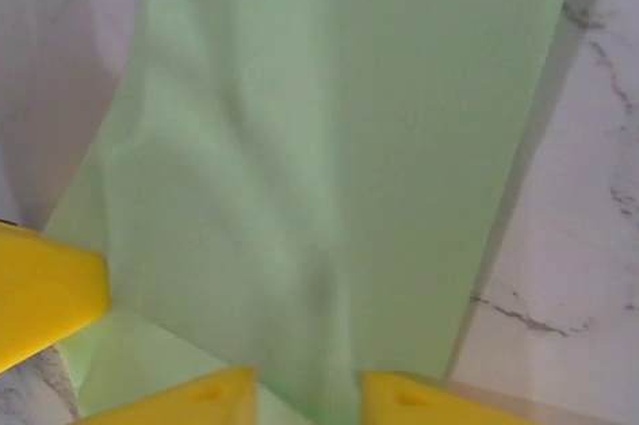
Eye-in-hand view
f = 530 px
To line the gripper up with the green sheet @ [287, 186] in its own frame, it must move 2.8 cm up.
The axial distance from the jaws to the green sheet @ [287, 186] is 2.8 cm.
